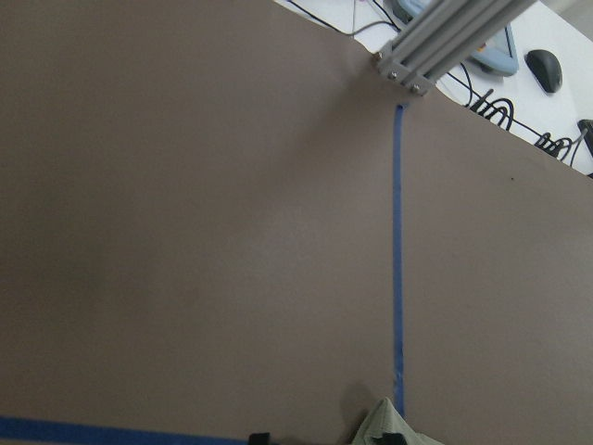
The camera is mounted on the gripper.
(1) What is the depth value of the spot at (236, 363)? No need to be exact.
Solution: 277 mm
(2) From the camera, how far is the spot at (420, 355)? No need to be exact.
Solution: 354 mm
(3) Estimate the true distance between the spot at (349, 279) and the spot at (22, 403). No need to be exact.
Solution: 230 mm
(4) The spot at (334, 313) and the spot at (22, 403): which one is nearer to the camera?
Solution: the spot at (22, 403)
(5) what is distance of the spot at (547, 47) to the camera
No need to be exact.
Solution: 1022 mm
(6) Along the viewing direction, how far away is the spot at (82, 116)? No need to be exact.
Solution: 287 mm
(7) How far does the spot at (349, 279) lie from the point of view of this shot? No need to be exact.
Solution: 349 mm
(8) What is the Euclidean distance between the spot at (334, 313) and the spot at (82, 116)? No need to be exact.
Solution: 226 mm
